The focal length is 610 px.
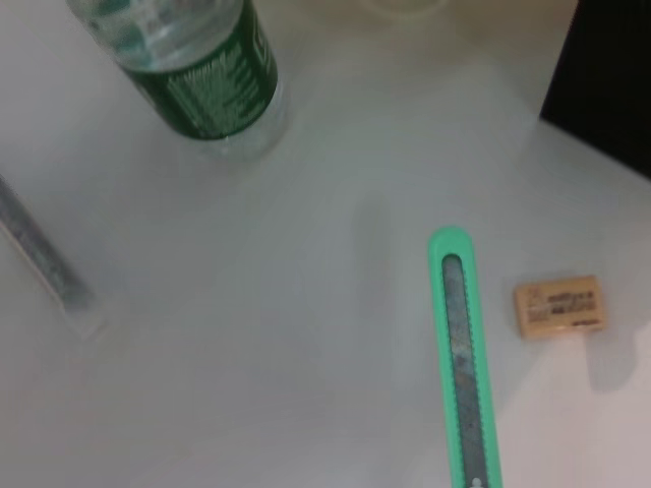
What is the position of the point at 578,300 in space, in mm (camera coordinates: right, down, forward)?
(100, 22, 252)

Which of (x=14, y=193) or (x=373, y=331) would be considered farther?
(x=14, y=193)

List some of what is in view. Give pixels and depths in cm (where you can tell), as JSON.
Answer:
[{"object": "art knife", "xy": [463, 367]}, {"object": "tan eraser", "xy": [559, 306], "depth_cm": 25.3}, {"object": "bottle", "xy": [194, 66], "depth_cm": 22.9}]

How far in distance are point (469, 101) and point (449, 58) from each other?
0.084ft

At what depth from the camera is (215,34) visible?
8.78 inches

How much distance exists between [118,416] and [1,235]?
0.114 metres

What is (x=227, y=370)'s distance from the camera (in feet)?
0.910

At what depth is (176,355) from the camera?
0.283 metres

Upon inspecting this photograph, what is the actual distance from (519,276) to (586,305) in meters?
0.031

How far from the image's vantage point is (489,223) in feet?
0.915

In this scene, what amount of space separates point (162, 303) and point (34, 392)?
0.232 feet

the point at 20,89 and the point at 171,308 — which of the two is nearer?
the point at 171,308

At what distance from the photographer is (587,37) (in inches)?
8.87

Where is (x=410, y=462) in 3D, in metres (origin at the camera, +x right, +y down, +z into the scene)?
(0.032, 0.089, 0.255)

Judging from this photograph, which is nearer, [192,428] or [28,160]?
[192,428]

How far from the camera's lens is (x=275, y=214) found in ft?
0.970

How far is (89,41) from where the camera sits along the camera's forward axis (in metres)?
0.341

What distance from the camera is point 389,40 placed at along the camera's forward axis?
0.313m
